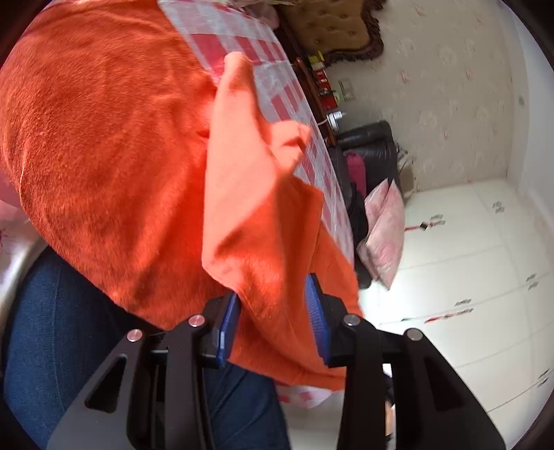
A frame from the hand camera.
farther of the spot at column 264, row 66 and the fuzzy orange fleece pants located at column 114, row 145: spot at column 264, row 66
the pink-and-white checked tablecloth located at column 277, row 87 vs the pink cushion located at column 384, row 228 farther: pink cushion
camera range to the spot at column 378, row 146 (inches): 51.6
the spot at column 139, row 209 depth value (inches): 4.0
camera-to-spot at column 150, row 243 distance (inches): 4.1
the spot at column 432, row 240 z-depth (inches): 56.8
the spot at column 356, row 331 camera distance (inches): 2.7
